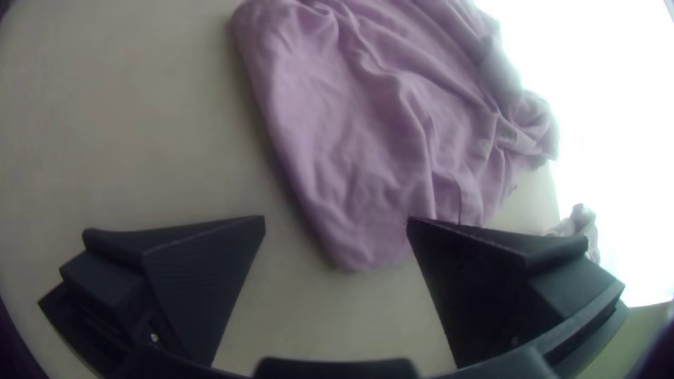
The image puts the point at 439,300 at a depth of 0.07 metres.
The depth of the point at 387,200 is 0.12 metres.
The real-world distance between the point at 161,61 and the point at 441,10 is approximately 0.23 metres.
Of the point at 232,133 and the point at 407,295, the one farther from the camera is the point at 407,295.
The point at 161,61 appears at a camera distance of 0.09 metres.
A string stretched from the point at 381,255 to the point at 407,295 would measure 0.04 metres.
